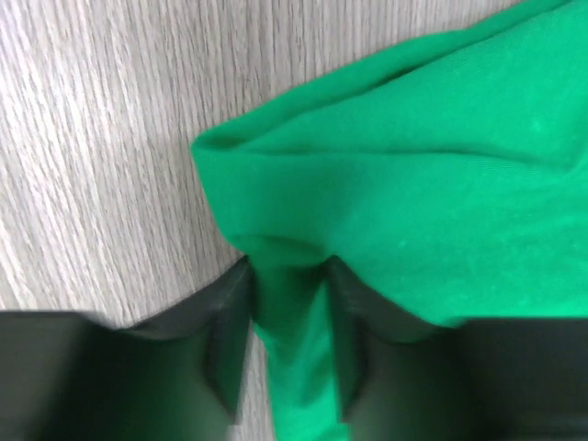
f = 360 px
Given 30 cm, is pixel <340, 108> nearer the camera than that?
yep
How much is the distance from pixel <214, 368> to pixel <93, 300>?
8.5 cm
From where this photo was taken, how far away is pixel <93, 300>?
14.0 cm
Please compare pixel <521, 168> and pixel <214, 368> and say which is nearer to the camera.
pixel <214, 368>
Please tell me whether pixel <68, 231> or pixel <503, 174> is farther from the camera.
pixel <503, 174>
